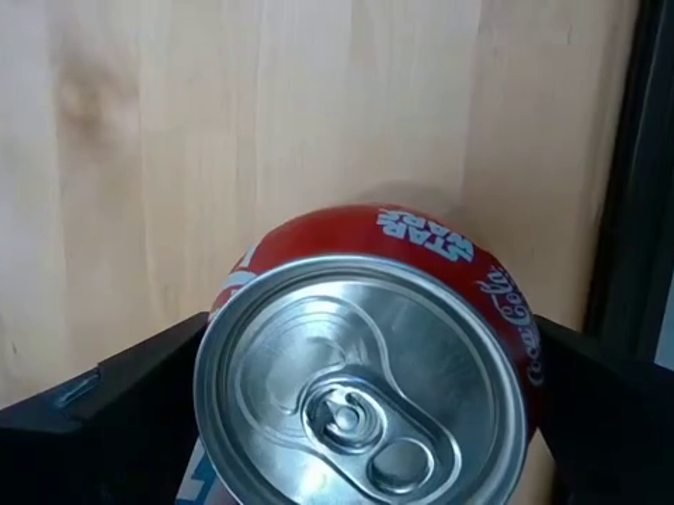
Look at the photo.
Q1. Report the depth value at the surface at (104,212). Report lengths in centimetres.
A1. ~21.7 cm.

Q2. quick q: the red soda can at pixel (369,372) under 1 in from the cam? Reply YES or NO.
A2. NO.

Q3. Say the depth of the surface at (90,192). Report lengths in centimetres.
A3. ~21.7 cm.

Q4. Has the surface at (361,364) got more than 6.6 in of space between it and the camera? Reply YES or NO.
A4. NO.

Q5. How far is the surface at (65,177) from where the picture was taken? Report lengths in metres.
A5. ~0.218 m.

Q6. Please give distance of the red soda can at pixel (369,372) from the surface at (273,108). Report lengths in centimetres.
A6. ~14.4 cm.

